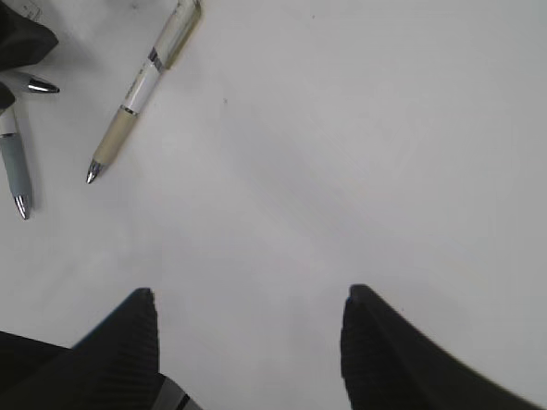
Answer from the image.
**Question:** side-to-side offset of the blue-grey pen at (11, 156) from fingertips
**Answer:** Left: 0.147 m.

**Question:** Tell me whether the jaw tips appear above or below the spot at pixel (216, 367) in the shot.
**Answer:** Above.

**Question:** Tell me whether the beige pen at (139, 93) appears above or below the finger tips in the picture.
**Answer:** Above.

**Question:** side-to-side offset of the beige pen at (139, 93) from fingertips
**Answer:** Left: 0.065 m.

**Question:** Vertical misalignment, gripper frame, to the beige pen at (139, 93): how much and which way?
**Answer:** Up: 0.019 m.

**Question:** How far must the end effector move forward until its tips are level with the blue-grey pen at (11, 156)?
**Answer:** About 0.183 m.

